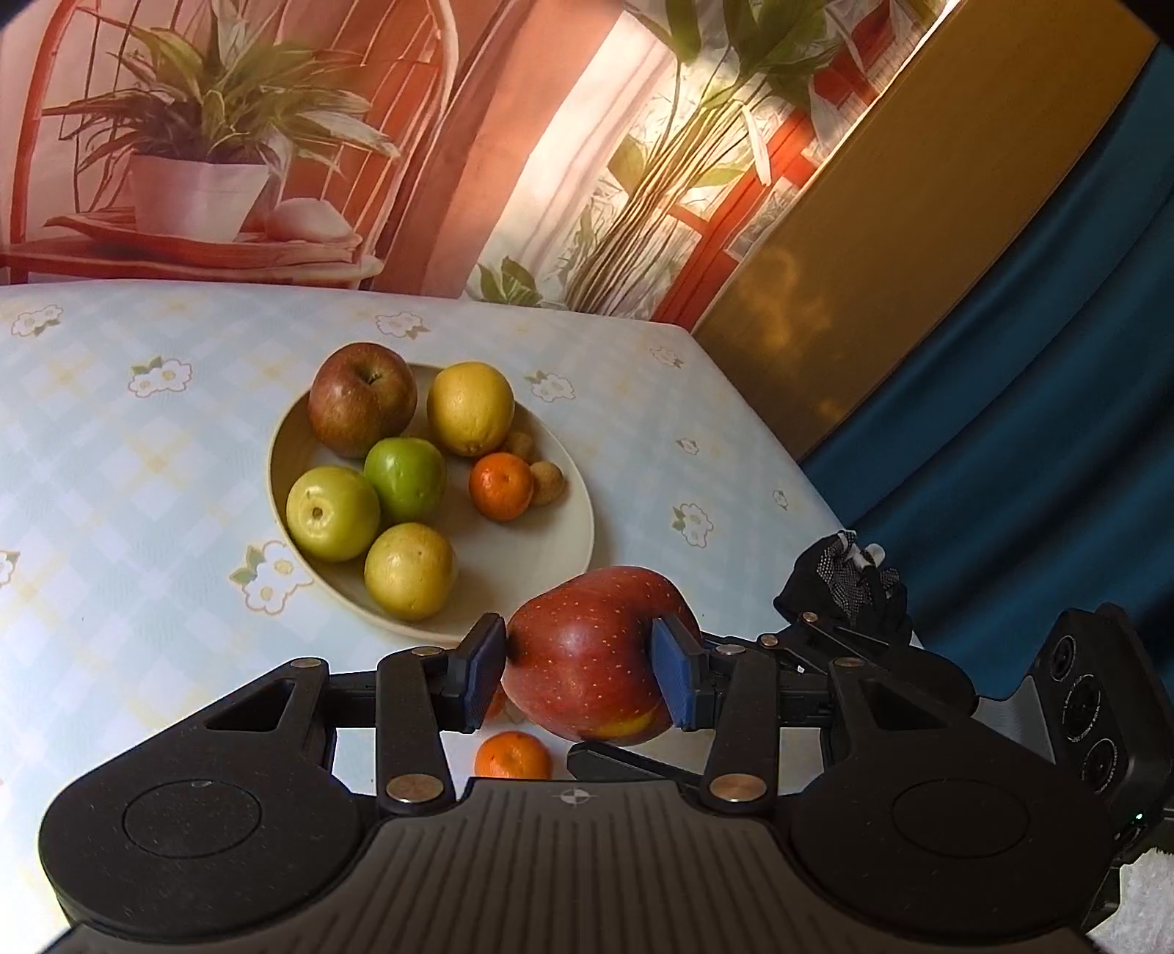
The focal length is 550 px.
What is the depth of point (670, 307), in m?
0.758
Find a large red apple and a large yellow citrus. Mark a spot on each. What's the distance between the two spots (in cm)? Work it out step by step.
Large red apple: pixel (580, 677), depth ≈ 14.1 cm
Large yellow citrus: pixel (470, 395), depth ≈ 31.8 cm
Gap in the image plane ≈ 12.4 cm
Depth gap = 31.8 − 14.1 = 17.7 cm
Distance = √(gap in the image plane² + depth gap²) = √(12.4² + 17.7²) = 21.6 cm
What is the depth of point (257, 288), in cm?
36.3
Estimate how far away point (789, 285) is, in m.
0.746
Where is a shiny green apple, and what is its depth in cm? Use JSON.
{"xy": [332, 505], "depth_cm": 23.8}
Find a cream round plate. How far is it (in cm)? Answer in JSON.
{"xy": [515, 561], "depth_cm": 31.8}
